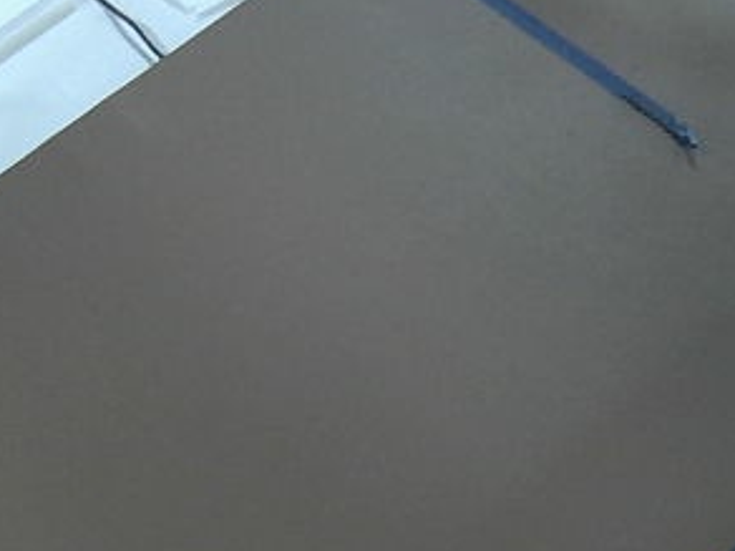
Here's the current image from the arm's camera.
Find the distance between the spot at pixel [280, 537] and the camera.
The spot at pixel [280, 537] appears at a camera distance of 500 mm.
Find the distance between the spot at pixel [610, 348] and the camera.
The spot at pixel [610, 348] appears at a camera distance of 535 mm.
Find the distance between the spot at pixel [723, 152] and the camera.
The spot at pixel [723, 152] appears at a camera distance of 587 mm.
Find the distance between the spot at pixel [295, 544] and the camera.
The spot at pixel [295, 544] appears at a camera distance of 498 mm.
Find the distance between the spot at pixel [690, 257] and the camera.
The spot at pixel [690, 257] appears at a camera distance of 556 mm.
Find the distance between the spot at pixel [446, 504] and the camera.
The spot at pixel [446, 504] appears at a camera distance of 502 mm.
